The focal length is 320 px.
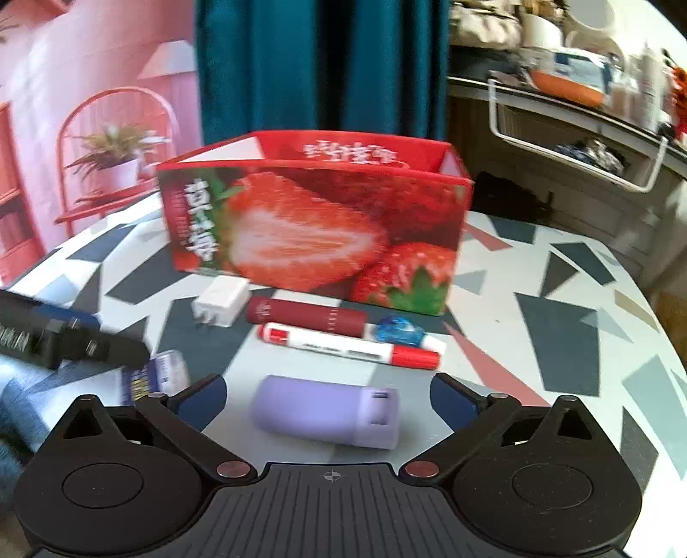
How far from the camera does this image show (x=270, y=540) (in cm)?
3.9

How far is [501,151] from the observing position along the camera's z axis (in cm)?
88.4

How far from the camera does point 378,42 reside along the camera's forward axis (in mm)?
408

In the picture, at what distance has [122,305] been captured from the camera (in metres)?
0.300

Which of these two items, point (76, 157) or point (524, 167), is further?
point (524, 167)

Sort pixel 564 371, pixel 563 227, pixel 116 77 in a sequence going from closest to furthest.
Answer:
1. pixel 564 371
2. pixel 116 77
3. pixel 563 227

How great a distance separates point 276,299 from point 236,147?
27.3cm

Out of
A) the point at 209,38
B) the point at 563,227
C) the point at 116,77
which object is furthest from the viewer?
the point at 563,227

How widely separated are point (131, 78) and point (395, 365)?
1055mm

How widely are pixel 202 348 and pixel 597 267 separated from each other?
0.552m

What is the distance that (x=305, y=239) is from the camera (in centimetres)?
27.9

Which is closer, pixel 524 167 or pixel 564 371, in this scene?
pixel 564 371

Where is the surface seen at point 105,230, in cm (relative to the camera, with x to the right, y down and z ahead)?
(-41.0, -12.8, 47.7)

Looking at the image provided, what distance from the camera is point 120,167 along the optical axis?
2.581 ft

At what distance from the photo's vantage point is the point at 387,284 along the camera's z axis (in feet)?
0.922

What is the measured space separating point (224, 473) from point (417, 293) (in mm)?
247

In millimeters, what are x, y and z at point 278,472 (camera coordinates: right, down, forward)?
(-10, 34, 57)

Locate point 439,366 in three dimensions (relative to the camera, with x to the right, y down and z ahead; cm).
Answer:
(8.7, 5.2, 23.7)

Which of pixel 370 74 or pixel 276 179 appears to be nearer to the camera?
pixel 276 179

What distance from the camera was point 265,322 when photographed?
0.268 m

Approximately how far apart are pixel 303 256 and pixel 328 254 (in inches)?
0.96

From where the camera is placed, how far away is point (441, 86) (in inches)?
18.92

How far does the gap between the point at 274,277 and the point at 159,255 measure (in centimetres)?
19.2
